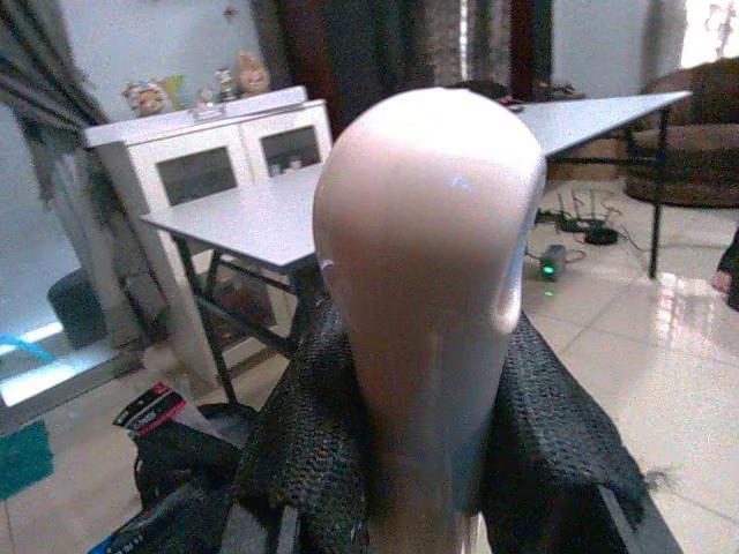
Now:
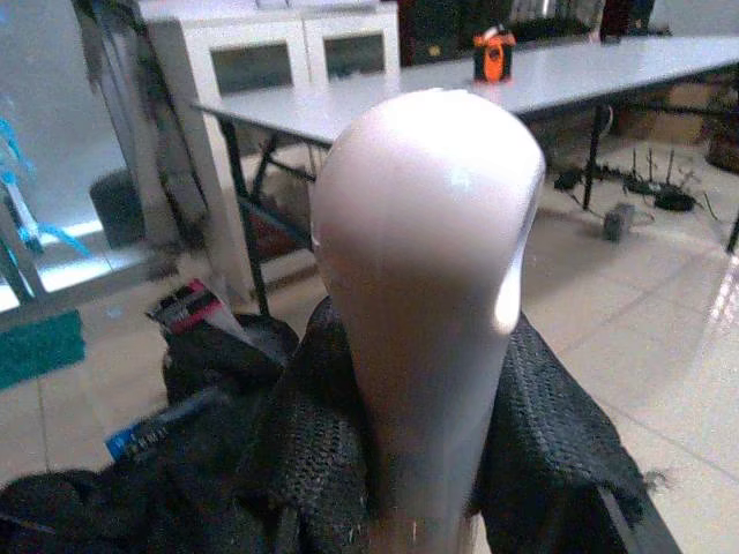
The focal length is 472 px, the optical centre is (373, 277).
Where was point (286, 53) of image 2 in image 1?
[227, 156]
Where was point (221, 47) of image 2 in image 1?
[165, 160]
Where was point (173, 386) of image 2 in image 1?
[146, 490]
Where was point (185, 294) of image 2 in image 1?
[150, 398]
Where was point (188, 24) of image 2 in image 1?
[133, 142]
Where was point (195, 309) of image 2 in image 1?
[161, 411]
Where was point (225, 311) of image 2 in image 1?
[190, 407]
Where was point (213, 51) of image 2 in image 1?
[158, 164]
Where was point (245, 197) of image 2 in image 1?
[200, 296]
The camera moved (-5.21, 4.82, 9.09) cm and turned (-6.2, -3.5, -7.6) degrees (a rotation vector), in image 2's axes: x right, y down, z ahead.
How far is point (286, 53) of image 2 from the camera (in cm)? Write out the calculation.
Same point in image 1: (227, 156)
Lens distortion: small
With the camera's turn undone = (227, 156) rotated by (6.2, 3.5, 7.6) degrees = (274, 85)
Shift in y = 85 - 53 = 32 px
Pixels from centre = 85 - 277 = -192 px
Depth = (focal length × move down - pixels from centre × move ahead) / shift = (472 × 4.82 - (-192) × 9.09) / 32 = (2275.04 - (-1745.28)) / 32 = 4020.32 / 32 = 125.6 cm
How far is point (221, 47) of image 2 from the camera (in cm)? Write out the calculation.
Same point in image 1: (165, 160)
Lens distortion: small
With the camera's turn undone = (165, 160) rotated by (6.2, 3.5, 7.6) degrees = (212, 82)
Shift in y = 82 - 47 = 35 px
Pixels from centre = 82 - 277 = -195 px
Depth = (focal length × move down - pixels from centre × move ahead) / shift = (472 × 4.82 - (-195) × 9.09) / 35 = (2275.04 - (-1772.55)) / 35 = 4047.59 / 35 = 115.6 cm
